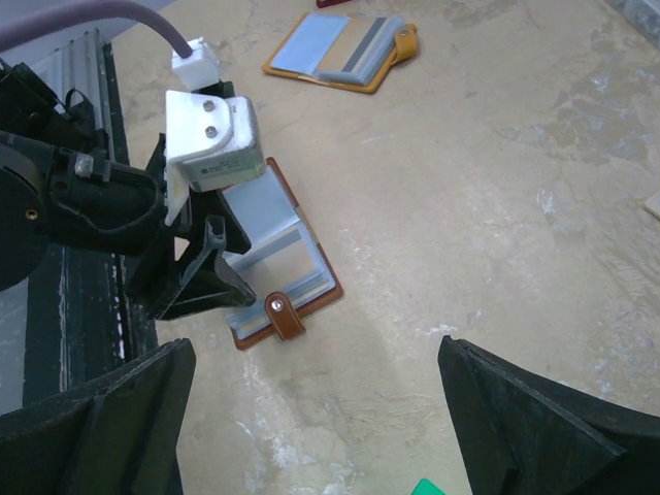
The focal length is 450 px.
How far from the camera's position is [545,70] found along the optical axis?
42.5 centimetres

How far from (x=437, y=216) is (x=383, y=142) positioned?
0.340ft

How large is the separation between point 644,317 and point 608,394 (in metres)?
0.06

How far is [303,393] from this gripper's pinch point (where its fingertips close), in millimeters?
217

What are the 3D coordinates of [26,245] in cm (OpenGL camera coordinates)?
(-12.6, 0.1, -18.2)

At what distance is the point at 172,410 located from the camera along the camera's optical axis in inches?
4.94

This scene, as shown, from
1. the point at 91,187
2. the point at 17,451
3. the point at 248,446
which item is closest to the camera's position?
the point at 17,451

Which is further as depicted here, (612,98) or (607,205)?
(612,98)

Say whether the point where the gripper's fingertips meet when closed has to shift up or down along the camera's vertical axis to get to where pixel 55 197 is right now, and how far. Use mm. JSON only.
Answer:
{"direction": "up", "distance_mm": 64}

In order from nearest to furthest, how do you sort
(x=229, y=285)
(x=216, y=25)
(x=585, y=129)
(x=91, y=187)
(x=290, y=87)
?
(x=91, y=187) → (x=229, y=285) → (x=585, y=129) → (x=290, y=87) → (x=216, y=25)

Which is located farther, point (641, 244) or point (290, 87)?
point (290, 87)

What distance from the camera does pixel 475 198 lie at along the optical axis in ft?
1.26

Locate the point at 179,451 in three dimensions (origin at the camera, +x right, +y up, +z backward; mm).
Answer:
(-122, -165, -356)

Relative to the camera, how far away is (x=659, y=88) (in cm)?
37.9

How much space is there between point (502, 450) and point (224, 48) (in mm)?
627

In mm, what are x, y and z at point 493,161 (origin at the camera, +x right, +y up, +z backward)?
(143, 76, -395)

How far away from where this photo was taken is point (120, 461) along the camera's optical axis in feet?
0.31

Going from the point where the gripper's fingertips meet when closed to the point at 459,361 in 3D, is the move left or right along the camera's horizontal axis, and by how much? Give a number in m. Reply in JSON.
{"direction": "right", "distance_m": 0.042}

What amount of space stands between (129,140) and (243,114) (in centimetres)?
42.0

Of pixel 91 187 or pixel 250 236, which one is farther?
pixel 250 236

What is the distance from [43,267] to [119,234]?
31.6cm

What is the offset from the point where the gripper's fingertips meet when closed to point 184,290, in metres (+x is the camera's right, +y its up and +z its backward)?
(-0.092, 0.009, -0.150)

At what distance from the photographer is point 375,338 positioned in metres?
0.35

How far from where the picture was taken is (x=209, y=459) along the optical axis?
1.134 feet

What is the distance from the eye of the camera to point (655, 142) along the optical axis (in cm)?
35.8

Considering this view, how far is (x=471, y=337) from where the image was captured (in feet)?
1.08

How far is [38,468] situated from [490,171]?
38.6cm
